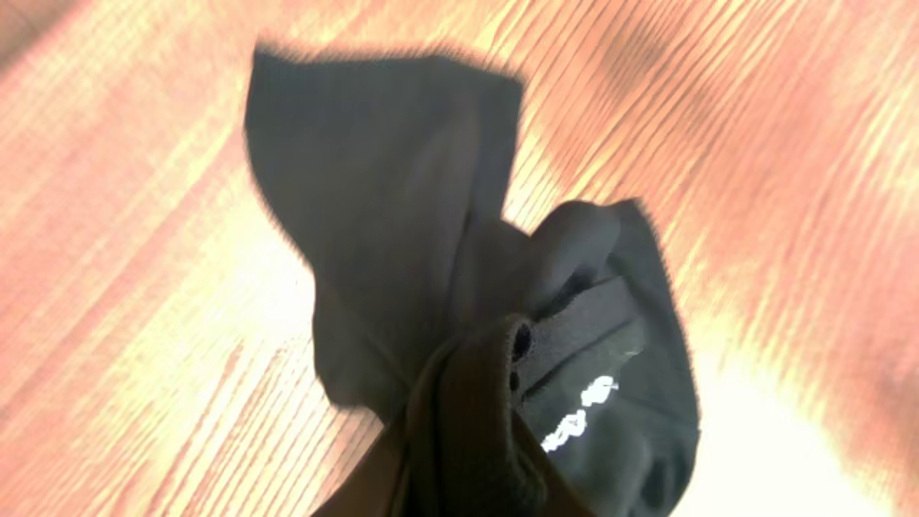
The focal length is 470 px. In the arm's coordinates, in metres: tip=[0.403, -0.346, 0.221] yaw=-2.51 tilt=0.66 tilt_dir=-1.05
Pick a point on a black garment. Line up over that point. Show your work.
Black garment: at (432, 316)
Where the gripper would land: (456, 424)
Error right in the picture ≈ 0.000 m
Error up in the picture ≈ 0.039 m
Picture right, in the arm's axes = (cos(yaw), sin(yaw)) = (cos(-2.51), sin(-2.51)) = (-0.807, -0.590)
Picture up, in the arm's axes = (-sin(yaw), cos(yaw)) = (0.590, -0.807)
Move = error right · picture right + error up · picture up = 0.000 · (-0.807, -0.590) + 0.039 · (0.590, -0.807) = (0.023, -0.031) m
Goal = tip + move = (0.403, -0.346) + (0.023, -0.031) = (0.426, -0.377) m
Distance to move = √(0.023² + (-0.031)²) = 0.039 m
Lined up before the move (within 0.02 m)? 0.039 ≥ 0.02, so no
